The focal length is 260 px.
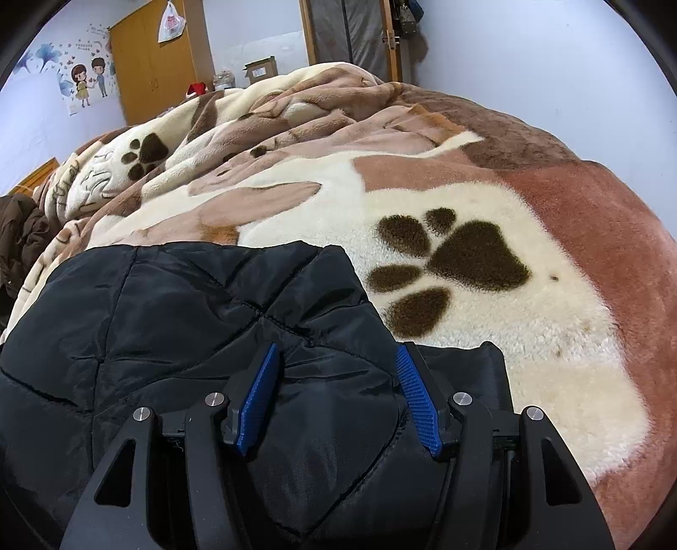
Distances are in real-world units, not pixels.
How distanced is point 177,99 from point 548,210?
8.098 feet

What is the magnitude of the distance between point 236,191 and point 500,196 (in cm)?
31.0

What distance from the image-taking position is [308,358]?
0.402ft

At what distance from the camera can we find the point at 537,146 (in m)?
0.244

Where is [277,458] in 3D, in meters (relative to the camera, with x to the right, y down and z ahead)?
(-0.023, 0.068, 0.083)

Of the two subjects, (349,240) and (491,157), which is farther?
(491,157)

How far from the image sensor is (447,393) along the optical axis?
0.077m

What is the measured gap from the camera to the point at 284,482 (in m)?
0.077

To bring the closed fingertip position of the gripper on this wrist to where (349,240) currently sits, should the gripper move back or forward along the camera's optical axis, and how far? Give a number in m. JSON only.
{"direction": "forward", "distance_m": 0.078}

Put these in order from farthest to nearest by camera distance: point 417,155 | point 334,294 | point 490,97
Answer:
point 490,97, point 417,155, point 334,294

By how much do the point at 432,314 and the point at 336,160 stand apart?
276 mm

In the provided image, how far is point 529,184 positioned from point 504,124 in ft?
0.782

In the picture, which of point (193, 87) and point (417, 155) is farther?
point (193, 87)

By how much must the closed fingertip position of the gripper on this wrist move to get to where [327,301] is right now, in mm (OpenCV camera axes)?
(-6, -27, 9)

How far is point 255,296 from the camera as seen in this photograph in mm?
145

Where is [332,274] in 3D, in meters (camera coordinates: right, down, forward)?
(-0.002, -0.005, 0.144)

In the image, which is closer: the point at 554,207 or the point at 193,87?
the point at 554,207

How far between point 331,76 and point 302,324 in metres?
0.670

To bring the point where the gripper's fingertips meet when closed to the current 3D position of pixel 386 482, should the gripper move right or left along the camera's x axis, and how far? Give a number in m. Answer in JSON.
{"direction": "right", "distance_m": 0.018}

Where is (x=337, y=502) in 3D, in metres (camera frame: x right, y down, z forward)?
(0.000, 0.082, 0.072)

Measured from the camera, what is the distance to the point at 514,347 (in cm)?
11.6

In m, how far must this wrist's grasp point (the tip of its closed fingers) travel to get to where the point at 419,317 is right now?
0.055

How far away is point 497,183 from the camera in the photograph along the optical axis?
20.7cm

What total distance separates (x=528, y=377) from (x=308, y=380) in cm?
11.4

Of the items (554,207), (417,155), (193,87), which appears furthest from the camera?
(193,87)

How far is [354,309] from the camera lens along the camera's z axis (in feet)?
0.437

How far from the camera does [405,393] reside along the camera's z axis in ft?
0.329
